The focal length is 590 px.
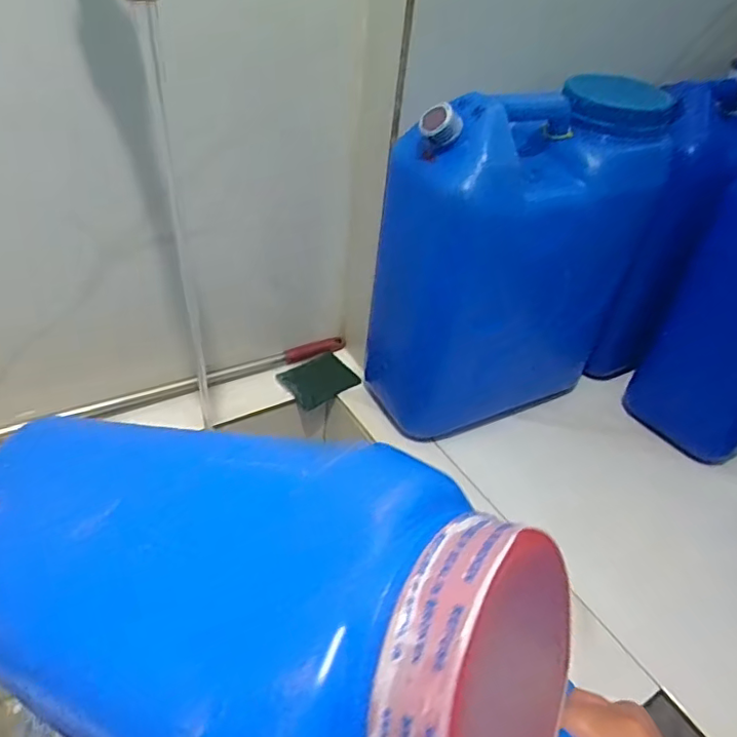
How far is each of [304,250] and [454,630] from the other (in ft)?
2.276

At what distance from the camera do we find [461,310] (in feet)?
2.149

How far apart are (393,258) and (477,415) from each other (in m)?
0.220

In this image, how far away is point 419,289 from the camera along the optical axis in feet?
2.227

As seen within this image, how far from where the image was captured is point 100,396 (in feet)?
2.376

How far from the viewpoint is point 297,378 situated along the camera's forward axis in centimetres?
85.7

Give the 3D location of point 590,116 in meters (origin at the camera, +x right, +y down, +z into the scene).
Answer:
(0.244, -0.277, 0.645)

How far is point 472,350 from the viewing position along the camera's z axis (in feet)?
2.236

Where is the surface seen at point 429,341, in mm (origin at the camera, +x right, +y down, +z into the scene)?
(72, -32, 695)

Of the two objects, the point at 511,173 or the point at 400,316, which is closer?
the point at 511,173

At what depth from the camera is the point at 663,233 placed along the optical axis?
718 millimetres

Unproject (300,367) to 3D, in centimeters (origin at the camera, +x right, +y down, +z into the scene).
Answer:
(-10.1, -0.1, 87.3)

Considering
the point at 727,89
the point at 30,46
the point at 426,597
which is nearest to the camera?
the point at 426,597

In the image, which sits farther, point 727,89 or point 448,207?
point 727,89

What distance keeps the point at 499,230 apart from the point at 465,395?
205 mm

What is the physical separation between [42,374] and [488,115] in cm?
57.1

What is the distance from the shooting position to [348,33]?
66.5 cm

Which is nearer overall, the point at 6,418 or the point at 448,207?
the point at 448,207

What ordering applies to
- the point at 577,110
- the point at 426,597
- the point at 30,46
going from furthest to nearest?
the point at 577,110, the point at 30,46, the point at 426,597

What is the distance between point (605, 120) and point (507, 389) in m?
0.323

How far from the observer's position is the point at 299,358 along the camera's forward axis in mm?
880

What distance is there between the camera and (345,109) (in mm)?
717

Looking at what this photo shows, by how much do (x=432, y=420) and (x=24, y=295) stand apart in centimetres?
49.3
